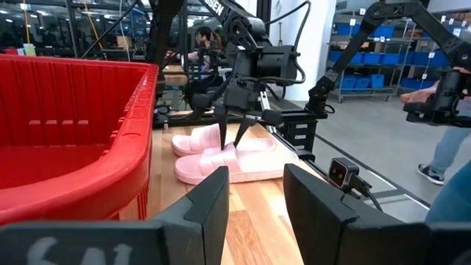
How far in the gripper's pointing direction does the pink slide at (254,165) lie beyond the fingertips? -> 36.1 centimeters.
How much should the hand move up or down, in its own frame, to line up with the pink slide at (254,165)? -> 17.9 centimeters down.
